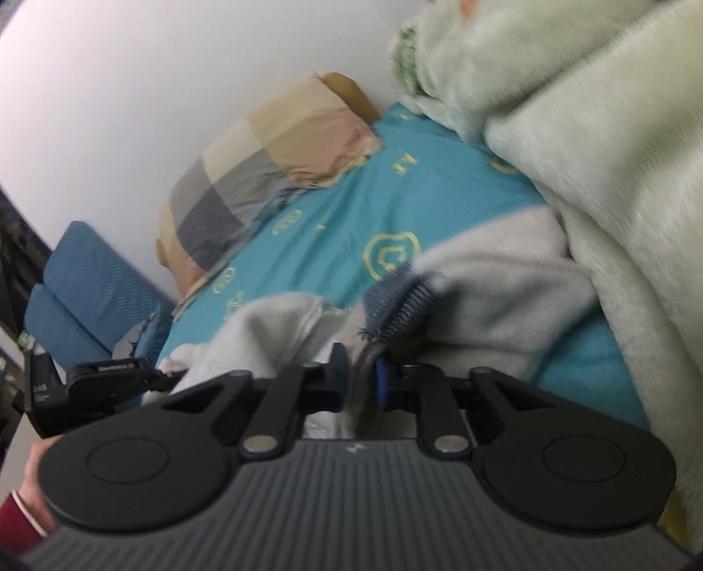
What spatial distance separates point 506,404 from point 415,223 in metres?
0.29

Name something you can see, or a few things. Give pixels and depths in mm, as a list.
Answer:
- green blanket (615,176): 86 mm
- pillow (273,167): 709 mm
- blue chair (84,299): 979 mm
- white sweater (497,299): 129 mm

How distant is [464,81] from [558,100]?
113mm

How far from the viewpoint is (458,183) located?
34.5 centimetres

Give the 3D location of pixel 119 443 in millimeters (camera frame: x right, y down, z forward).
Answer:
(-48, 34, 46)

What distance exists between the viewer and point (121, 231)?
0.98 meters

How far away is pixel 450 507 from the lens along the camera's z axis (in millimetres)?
40

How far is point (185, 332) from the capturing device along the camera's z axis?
61.2cm

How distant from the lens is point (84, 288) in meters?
0.97

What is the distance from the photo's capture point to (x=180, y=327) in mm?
659

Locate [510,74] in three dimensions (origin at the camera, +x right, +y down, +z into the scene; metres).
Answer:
(0.091, -0.119, 0.149)

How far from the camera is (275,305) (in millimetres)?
201

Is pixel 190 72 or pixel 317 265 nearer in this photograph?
pixel 317 265

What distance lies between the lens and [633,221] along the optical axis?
8.2cm

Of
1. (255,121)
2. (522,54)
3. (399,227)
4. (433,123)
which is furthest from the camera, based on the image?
(255,121)

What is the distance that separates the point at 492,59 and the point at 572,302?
0.15 meters

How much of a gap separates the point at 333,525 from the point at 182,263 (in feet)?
2.78

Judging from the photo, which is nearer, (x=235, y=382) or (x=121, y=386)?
(x=235, y=382)
